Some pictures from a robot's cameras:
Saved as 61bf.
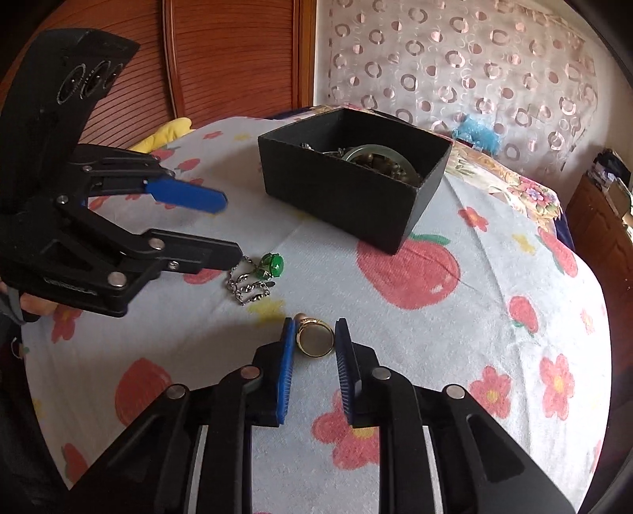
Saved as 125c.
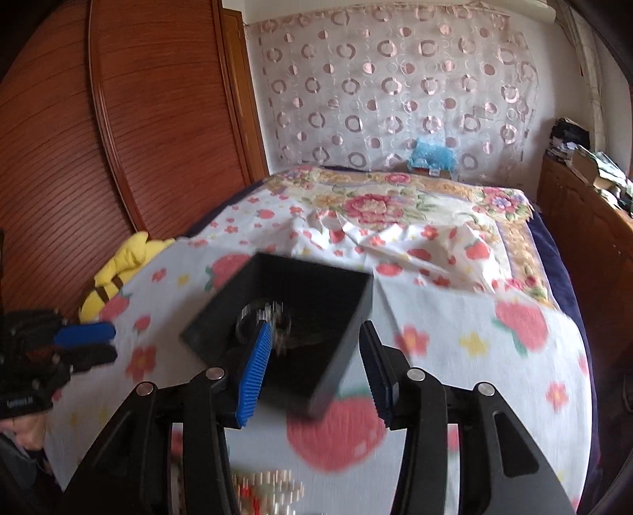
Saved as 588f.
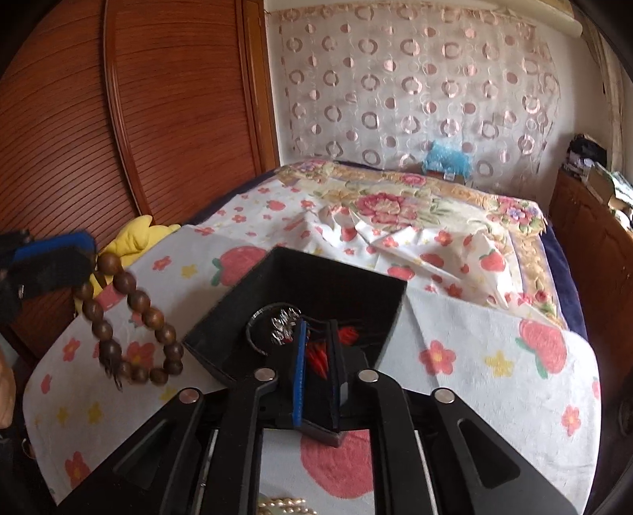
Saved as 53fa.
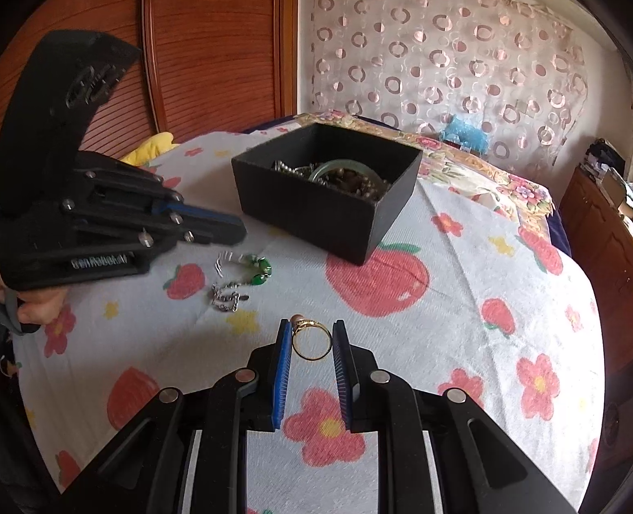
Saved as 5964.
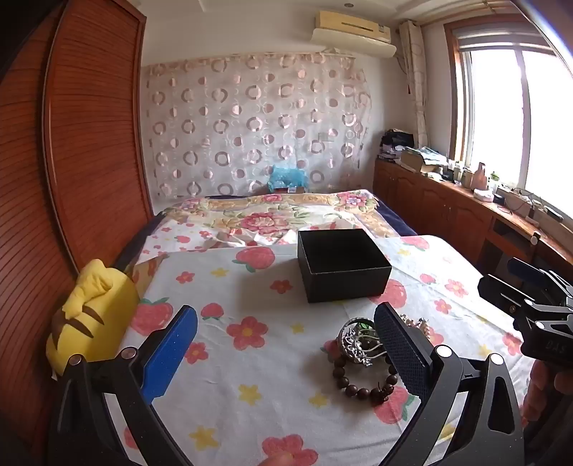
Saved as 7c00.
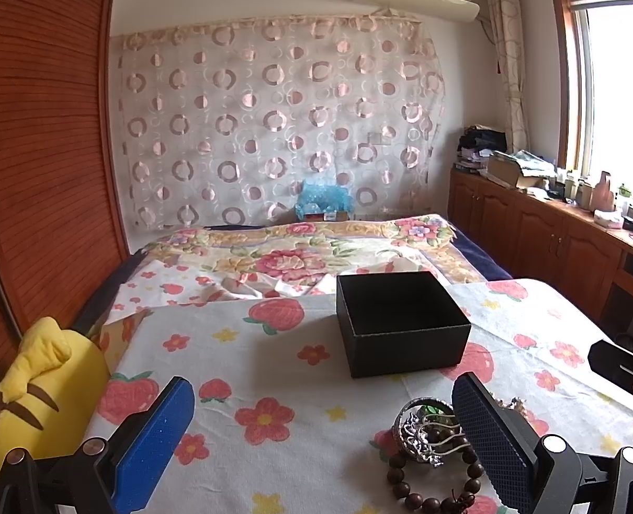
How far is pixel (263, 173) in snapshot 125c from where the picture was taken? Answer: about 217.3 cm
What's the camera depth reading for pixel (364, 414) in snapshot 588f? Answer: about 6.6 cm
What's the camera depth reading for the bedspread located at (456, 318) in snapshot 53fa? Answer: about 15.3 cm
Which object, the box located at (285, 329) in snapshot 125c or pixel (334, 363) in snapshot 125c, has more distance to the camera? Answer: the box located at (285, 329) in snapshot 125c
